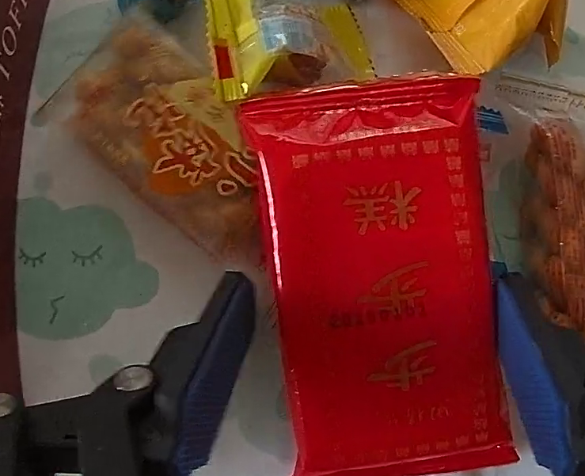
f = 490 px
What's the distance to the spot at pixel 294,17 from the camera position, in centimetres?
12.0 centimetres
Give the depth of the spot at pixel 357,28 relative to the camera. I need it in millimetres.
156 millimetres
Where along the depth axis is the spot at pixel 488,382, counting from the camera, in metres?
0.110 metres
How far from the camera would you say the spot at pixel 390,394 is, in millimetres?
112 millimetres
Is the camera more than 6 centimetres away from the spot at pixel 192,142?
yep
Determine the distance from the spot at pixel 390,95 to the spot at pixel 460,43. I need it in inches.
1.6 inches
